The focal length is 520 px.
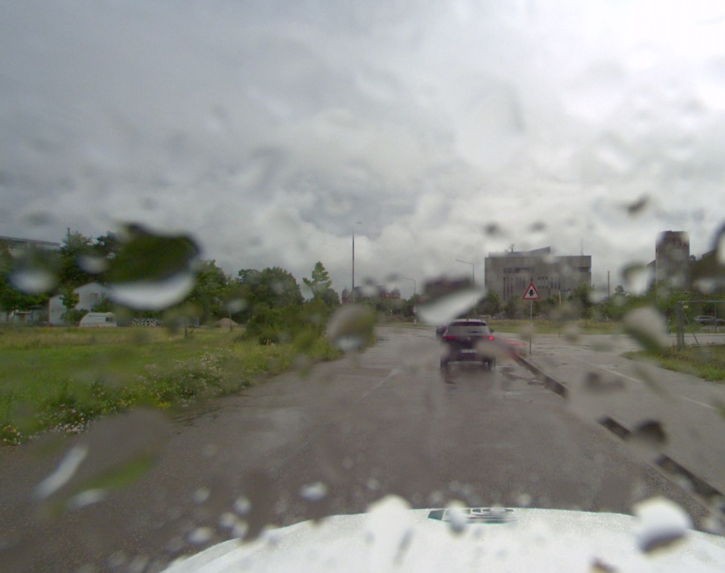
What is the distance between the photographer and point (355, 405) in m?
9.40

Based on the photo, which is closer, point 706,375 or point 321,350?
point 706,375

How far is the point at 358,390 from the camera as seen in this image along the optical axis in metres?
11.7

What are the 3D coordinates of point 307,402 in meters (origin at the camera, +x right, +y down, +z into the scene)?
(-0.95, 2.17, 10.15)

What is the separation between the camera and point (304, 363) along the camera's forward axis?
62.6 feet

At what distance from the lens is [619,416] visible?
688 centimetres

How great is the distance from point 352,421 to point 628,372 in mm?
8123

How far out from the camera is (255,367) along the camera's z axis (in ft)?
48.7

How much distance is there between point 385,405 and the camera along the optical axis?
30.3ft

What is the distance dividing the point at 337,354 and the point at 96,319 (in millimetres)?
71884

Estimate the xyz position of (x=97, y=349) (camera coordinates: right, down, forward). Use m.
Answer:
(-11.25, 2.82, 25.61)

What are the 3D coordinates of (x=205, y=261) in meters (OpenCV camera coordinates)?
(-8.31, -1.30, 31.50)

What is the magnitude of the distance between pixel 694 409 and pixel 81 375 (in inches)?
530

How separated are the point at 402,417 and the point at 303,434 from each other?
1.64 m

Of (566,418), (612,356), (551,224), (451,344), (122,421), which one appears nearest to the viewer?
(566,418)

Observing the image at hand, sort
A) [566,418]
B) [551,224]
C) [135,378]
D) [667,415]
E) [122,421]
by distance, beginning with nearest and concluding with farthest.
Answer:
[667,415]
[566,418]
[122,421]
[135,378]
[551,224]

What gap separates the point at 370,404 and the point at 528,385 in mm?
4283

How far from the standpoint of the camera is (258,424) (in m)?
8.22

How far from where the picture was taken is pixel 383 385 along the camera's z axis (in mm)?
12551

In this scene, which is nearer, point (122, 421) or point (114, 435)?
point (114, 435)

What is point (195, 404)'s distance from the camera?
10.9m

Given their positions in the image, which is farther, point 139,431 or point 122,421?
point 122,421

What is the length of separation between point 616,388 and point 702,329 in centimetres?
4200
